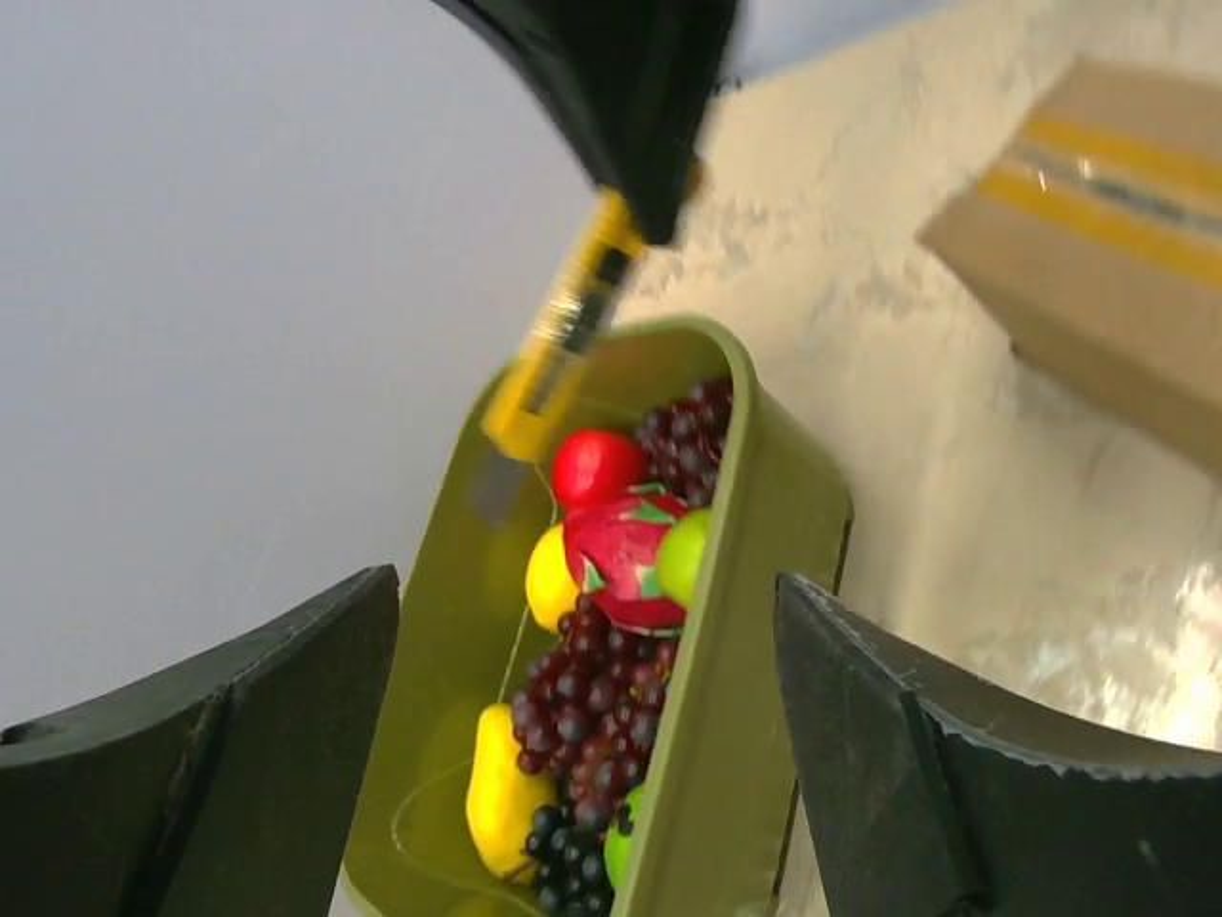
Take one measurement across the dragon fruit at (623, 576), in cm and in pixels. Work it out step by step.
Actual span ≈ 9.2 cm
Opposite edges: (622, 628), (627, 492)
Apparent span = √((627 − 622)² + (628 − 492)²) = 136 px
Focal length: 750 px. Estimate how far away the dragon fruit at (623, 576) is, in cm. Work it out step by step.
Distance from the camera = focal length × actual span ÷ apparent span = 750 × 9.2 ÷ 136 = 50.7 cm
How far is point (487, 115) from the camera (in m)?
0.685
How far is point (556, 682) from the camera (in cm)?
51.5
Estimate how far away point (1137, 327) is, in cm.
29.2
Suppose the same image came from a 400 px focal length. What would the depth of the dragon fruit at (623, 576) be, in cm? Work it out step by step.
Distance from the camera = focal length × actual span ÷ apparent span = 400 × 9.2 ÷ 136 = 27.1 cm
